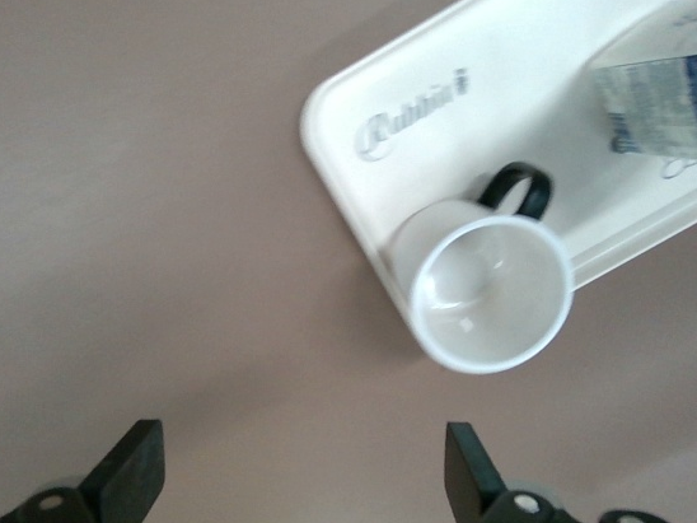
the cup at [490, 289] distance to camera (cm): 38
camera depth of the spot at [186, 378] (cm): 38
the spot at [687, 241] z-depth (cm): 39
direct distance the spot at [687, 241]–the cup at [490, 289] (cm): 16
